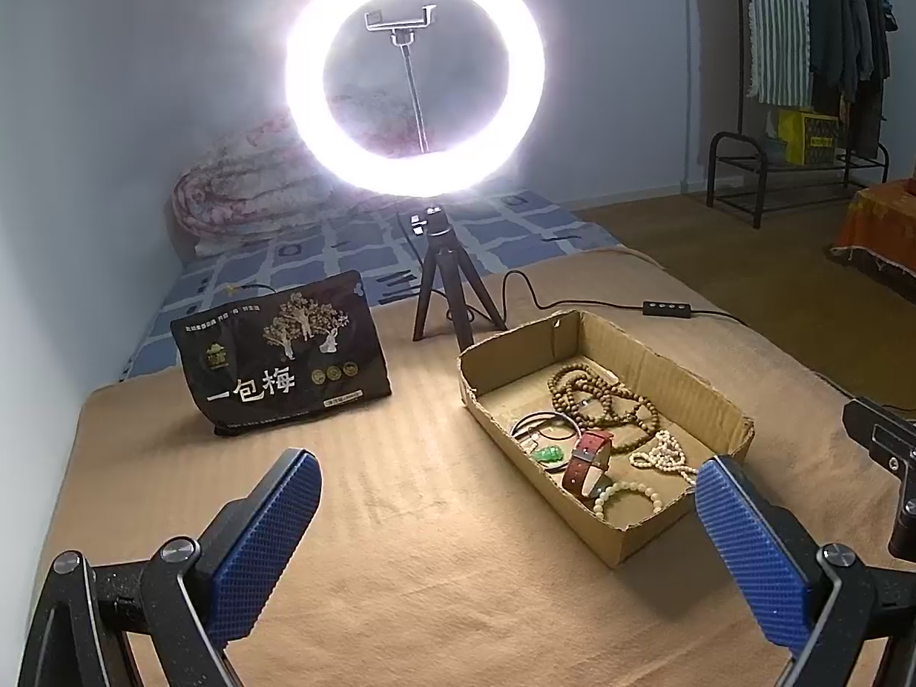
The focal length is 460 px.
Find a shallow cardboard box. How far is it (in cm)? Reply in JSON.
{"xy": [508, 368], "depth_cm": 51.1}
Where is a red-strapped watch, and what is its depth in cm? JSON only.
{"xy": [590, 455], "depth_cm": 34.3}
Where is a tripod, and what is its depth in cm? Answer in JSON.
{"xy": [446, 254], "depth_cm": 51.3}
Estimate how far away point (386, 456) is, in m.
0.440
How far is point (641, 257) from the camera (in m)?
0.803
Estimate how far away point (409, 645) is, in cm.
27.1
